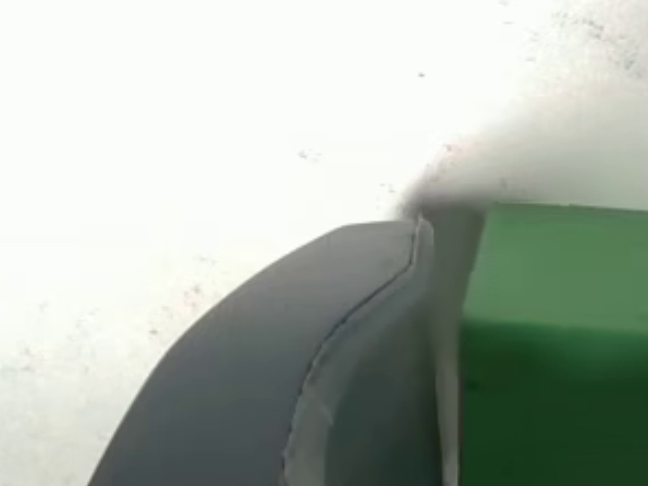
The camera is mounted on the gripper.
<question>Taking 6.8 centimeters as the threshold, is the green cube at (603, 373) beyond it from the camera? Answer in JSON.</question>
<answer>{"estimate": true}</answer>
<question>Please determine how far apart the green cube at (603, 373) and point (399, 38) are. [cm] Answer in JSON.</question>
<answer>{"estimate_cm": 6.3}</answer>
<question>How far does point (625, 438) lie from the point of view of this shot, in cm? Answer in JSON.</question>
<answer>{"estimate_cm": 11.2}</answer>
